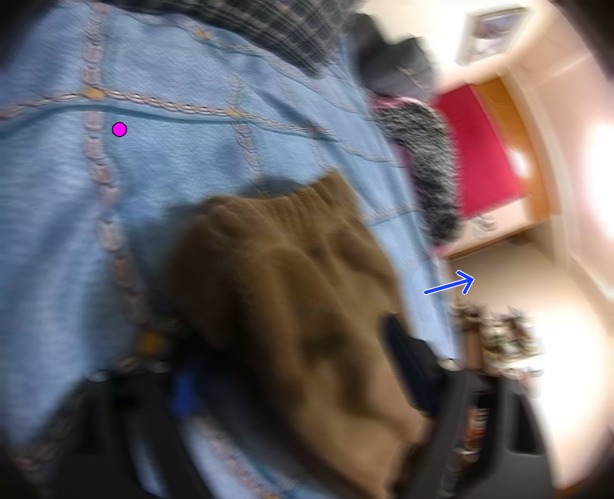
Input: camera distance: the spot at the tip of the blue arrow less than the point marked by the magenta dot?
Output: no
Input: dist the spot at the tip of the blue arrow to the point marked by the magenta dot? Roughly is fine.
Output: 5439 mm
